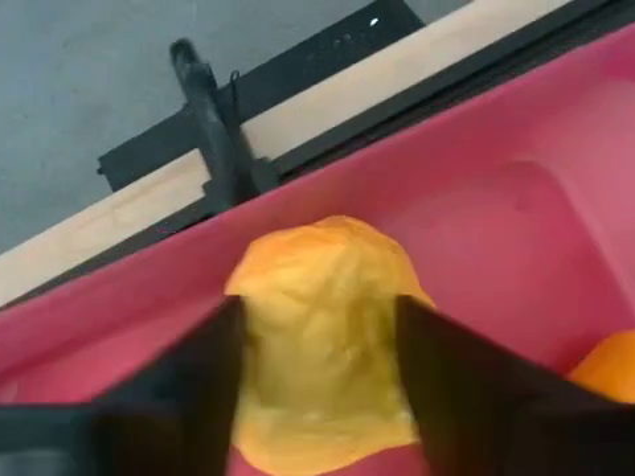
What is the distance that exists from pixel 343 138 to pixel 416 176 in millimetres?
28

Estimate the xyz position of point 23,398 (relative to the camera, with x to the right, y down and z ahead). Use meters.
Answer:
(-0.106, 0.058, 0.144)

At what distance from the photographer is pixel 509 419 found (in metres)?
0.063

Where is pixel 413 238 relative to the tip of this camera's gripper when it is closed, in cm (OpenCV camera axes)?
(3.1, -2.0, 3.8)

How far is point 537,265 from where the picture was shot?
0.479 ft

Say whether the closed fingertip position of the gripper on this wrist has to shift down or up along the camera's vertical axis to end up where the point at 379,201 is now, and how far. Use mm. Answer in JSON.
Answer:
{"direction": "up", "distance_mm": 32}

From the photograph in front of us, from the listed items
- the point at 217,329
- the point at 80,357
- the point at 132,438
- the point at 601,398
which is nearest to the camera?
the point at 132,438

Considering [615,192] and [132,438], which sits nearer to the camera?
[132,438]

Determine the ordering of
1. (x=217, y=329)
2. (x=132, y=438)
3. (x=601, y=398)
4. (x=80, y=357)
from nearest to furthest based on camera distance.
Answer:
(x=132, y=438) < (x=601, y=398) < (x=217, y=329) < (x=80, y=357)

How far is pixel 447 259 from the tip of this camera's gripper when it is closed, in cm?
5.7

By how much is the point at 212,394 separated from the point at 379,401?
4.5 cm

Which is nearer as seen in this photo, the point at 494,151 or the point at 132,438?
the point at 132,438

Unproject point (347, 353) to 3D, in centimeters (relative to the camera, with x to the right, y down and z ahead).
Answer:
(0.7, 2.7, 10.0)

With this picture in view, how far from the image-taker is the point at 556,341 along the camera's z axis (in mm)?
144

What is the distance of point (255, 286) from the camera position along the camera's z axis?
0.327ft

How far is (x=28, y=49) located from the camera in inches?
34.55

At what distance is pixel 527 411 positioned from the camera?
6.0 centimetres

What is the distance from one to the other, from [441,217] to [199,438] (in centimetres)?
11.0

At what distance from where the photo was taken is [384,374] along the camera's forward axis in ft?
0.332

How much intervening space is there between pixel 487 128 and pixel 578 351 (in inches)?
3.08

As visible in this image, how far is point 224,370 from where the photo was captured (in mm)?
78

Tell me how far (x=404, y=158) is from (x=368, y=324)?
0.066 metres

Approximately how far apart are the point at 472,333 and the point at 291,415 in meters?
0.044

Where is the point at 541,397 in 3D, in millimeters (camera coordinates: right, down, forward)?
(32, 23, 63)

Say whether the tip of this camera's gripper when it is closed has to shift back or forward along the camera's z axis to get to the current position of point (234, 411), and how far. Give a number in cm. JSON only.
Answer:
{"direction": "back", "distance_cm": 2.0}

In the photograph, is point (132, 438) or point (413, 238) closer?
point (132, 438)

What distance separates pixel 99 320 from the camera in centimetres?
14.4
